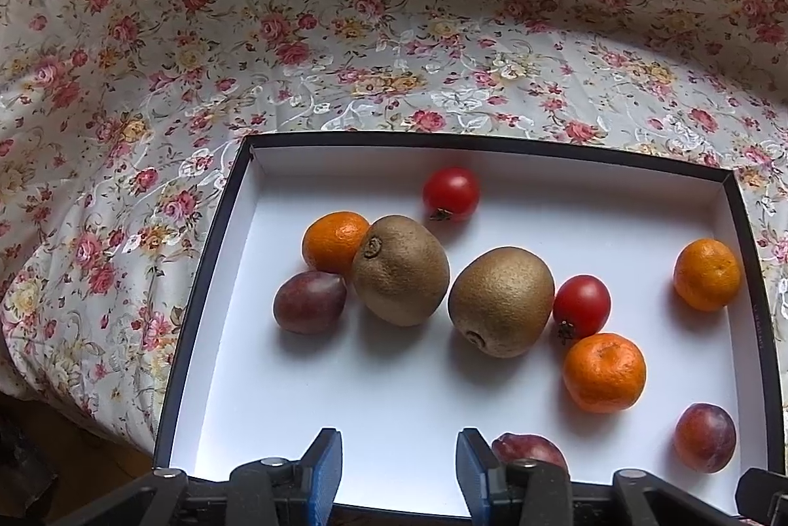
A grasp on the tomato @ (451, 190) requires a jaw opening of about 3.2 cm.
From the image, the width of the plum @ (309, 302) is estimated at 3.6 cm.
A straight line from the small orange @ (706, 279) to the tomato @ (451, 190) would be 15.4 cm long.
